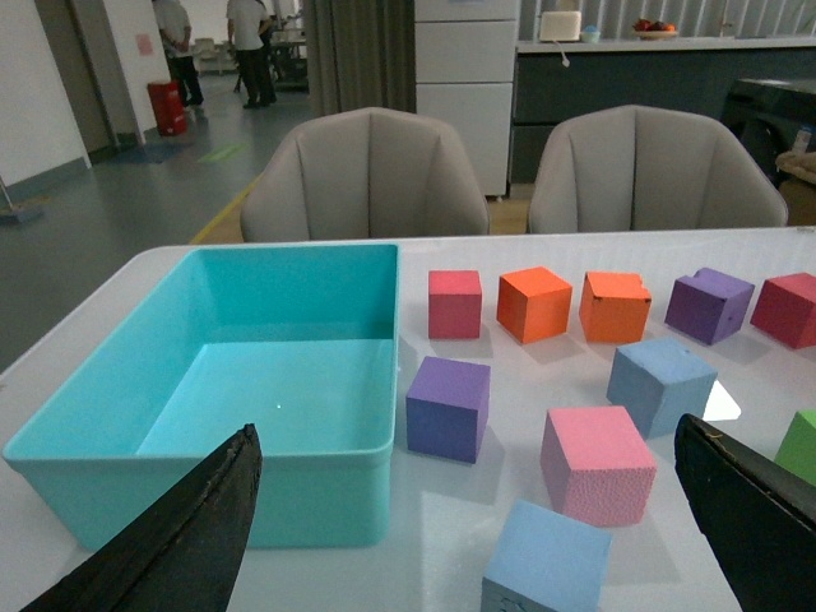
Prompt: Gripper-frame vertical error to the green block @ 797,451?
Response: Down by 21.4cm

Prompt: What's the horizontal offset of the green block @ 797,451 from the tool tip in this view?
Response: Right by 28.8cm

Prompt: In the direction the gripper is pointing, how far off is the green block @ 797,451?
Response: About 20.1cm

